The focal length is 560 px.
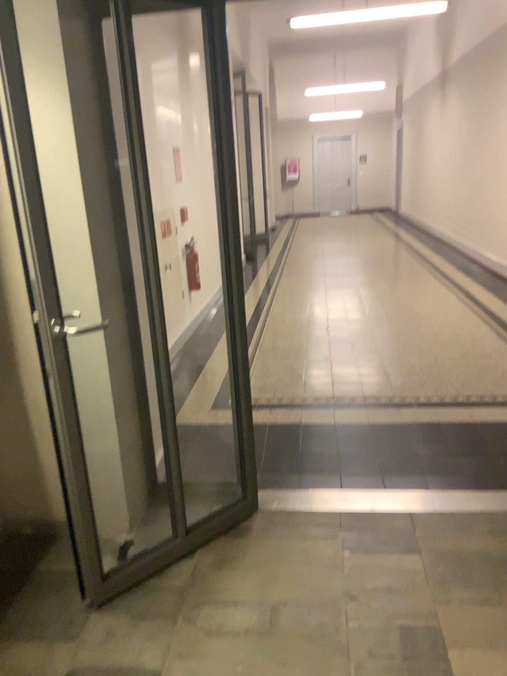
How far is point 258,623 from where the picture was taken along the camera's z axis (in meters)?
1.86

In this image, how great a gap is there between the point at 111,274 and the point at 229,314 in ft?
1.66

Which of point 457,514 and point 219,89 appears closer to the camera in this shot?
point 219,89

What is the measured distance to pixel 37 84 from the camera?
193cm

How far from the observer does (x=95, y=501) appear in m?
2.35

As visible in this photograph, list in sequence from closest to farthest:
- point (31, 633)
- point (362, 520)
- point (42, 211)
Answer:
point (42, 211), point (31, 633), point (362, 520)

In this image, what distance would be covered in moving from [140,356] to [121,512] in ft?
2.31

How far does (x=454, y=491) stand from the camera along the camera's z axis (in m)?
2.57

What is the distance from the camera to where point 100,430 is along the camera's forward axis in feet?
7.52

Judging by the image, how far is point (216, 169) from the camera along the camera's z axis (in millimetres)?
2129

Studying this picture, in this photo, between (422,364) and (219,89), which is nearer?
(219,89)

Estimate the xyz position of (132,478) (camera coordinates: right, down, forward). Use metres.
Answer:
(-0.52, 0.64, 2.43)

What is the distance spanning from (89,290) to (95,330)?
157 mm

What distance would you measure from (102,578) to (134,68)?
176cm

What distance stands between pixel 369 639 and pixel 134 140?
5.79 ft

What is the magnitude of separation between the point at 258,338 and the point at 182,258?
8.51 feet

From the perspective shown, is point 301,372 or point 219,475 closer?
point 219,475

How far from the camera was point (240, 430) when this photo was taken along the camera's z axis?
7.93 feet

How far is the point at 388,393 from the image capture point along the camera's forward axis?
3.80 metres

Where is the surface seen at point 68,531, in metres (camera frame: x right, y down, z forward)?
(-0.67, 0.73, 2.03)

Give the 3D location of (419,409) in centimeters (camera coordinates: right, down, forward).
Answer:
(104, 49, 346)

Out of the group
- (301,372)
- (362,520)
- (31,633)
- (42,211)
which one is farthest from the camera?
(301,372)

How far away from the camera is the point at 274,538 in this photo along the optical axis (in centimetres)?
231
